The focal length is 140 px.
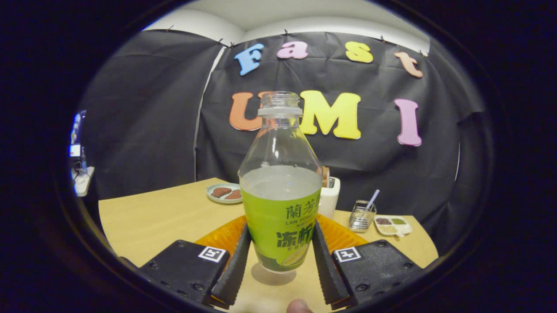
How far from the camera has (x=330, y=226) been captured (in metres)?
0.10

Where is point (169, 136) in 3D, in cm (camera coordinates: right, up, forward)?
(-74.5, 16.1, 74.9)

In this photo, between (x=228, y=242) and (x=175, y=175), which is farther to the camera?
(x=175, y=175)

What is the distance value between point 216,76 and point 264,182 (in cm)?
121.4

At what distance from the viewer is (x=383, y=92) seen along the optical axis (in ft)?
1.74

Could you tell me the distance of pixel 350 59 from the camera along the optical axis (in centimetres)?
58.9

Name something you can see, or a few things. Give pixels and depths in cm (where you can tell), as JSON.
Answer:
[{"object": "wooden table", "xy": [164, 217]}, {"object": "juice bottle", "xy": [280, 204], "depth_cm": 8.4}]

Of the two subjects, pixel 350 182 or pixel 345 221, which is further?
pixel 350 182

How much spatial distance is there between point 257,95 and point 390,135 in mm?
781

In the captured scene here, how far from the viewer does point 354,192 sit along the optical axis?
59.7 centimetres

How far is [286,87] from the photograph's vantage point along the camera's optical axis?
744 mm

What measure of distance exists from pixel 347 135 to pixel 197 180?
1061 mm

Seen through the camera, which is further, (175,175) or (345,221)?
(175,175)

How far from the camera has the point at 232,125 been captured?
830 millimetres

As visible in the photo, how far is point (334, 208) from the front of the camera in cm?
38.2

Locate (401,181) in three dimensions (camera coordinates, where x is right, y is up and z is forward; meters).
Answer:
(0.602, -0.138, 0.492)

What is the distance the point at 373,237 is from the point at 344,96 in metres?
0.74

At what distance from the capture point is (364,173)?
58.0 cm
